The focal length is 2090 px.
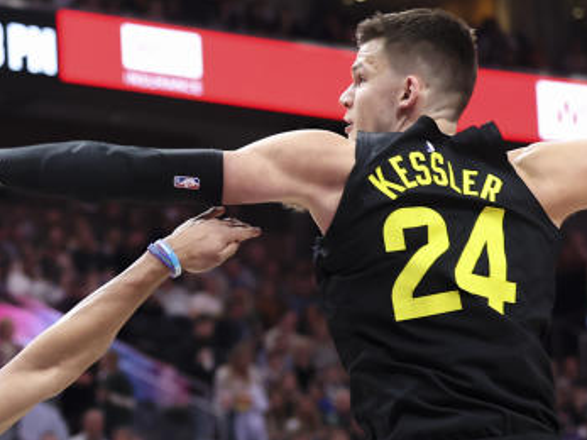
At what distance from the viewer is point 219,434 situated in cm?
2231

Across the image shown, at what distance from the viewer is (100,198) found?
16.9 feet

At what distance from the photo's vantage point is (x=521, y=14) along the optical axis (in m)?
34.7

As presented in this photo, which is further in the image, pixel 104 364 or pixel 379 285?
pixel 104 364

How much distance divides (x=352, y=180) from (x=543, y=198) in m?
0.56

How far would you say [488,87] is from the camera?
28650 mm

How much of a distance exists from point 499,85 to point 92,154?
23947 mm

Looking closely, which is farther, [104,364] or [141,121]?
[141,121]

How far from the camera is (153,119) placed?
30628mm

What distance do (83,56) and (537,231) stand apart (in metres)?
20.7

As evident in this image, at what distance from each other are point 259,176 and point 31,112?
83.7 ft

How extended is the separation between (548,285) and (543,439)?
1.41 feet

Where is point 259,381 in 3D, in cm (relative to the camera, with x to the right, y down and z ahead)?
(-37, 176, 2280)

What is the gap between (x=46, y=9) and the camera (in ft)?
84.5

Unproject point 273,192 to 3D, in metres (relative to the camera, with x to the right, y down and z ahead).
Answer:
(-0.05, -0.07, 5.15)

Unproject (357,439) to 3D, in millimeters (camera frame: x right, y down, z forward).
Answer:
(713, 2421, 23095)

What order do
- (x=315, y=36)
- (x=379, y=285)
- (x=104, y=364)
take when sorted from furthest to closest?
(x=315, y=36) > (x=104, y=364) > (x=379, y=285)

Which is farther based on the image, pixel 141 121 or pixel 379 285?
pixel 141 121

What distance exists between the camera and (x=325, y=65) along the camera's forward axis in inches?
1099

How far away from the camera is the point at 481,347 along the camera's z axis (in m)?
5.08

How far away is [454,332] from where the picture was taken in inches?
200

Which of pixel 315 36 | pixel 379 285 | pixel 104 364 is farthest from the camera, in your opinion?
pixel 315 36

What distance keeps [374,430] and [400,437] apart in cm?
14
